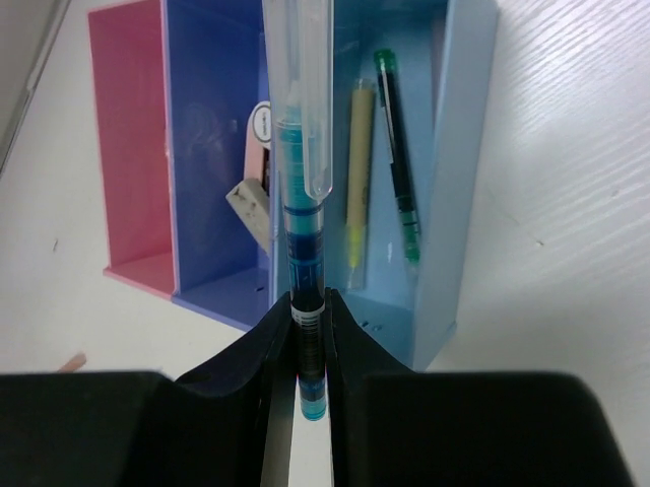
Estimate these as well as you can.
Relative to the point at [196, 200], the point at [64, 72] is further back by 160 mm.
